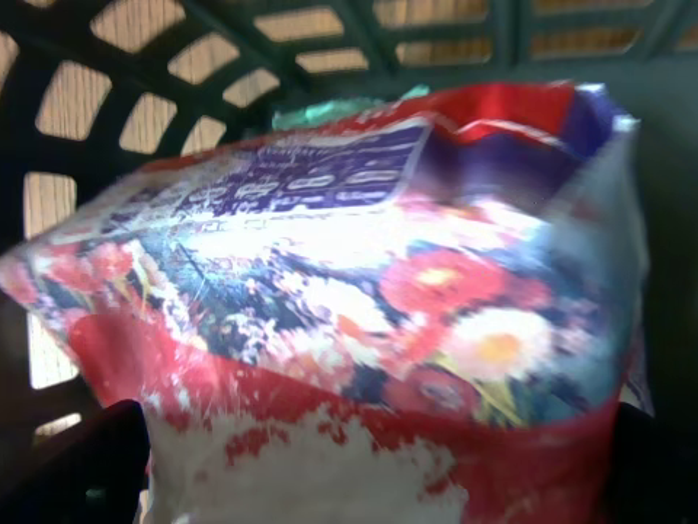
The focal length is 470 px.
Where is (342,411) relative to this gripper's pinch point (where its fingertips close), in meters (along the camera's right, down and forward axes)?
(-0.004, -0.010, -0.021)

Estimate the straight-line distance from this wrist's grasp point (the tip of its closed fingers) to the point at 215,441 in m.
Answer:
0.030

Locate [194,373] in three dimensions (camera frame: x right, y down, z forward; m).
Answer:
(-0.027, 0.019, 0.082)

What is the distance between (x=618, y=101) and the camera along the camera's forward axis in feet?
0.444

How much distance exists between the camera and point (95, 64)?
11.4cm

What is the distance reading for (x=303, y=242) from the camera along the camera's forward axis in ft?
0.233

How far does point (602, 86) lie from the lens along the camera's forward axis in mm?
134

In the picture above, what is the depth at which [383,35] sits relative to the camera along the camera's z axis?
4.79 inches

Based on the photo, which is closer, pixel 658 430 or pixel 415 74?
pixel 658 430

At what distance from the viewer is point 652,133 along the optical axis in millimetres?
135

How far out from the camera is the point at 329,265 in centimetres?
7.0

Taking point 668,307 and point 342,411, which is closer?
point 342,411

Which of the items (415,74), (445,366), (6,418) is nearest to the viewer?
(445,366)

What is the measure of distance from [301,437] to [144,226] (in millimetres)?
46

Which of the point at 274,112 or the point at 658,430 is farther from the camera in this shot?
the point at 274,112

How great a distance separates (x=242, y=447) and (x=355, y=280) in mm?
35

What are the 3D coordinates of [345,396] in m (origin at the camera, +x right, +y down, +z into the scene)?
(-0.001, 0.021, 0.074)

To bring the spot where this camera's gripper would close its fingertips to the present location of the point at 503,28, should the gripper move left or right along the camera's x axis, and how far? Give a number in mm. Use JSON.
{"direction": "right", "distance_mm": 35}

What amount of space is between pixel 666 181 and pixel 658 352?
0.052 m

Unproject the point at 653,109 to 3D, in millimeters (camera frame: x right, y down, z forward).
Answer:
(89, -44, 133)

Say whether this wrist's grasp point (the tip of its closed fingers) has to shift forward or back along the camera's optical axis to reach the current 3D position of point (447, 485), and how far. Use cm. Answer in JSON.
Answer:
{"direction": "back", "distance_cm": 2.4}

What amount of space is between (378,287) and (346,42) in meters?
0.086

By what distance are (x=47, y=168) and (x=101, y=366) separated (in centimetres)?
5.5

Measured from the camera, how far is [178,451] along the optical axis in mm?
85

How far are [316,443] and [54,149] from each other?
0.326ft

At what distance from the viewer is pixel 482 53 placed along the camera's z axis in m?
0.128

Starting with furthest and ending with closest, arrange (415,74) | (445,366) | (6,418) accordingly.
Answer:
(415,74) > (6,418) > (445,366)
